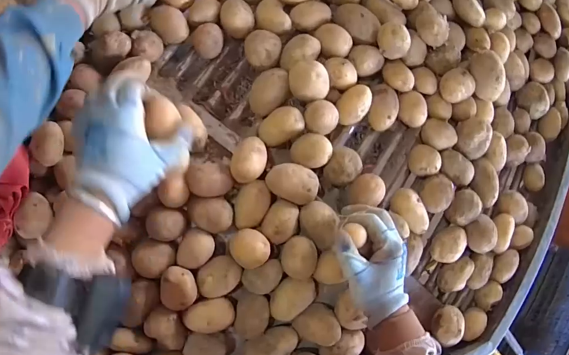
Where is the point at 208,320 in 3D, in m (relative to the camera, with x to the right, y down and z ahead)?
(-0.083, 0.169, 0.396)

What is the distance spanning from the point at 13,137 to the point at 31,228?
0.18 m

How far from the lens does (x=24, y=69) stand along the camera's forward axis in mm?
219

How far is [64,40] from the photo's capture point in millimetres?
255

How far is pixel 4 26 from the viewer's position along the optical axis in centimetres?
20.8

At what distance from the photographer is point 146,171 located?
1.030ft

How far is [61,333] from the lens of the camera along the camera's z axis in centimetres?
24.1

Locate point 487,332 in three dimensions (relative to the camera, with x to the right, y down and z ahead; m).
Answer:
(0.332, 0.225, 0.463)

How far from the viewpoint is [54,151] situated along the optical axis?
14.75 inches

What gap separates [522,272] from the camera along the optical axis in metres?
0.48

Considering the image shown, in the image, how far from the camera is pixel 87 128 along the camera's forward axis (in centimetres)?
29.9

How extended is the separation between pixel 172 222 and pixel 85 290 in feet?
0.51

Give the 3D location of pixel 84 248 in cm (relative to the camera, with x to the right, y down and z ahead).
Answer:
(-17.3, 6.4, 28.1)

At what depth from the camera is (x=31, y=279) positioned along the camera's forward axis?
0.24 m
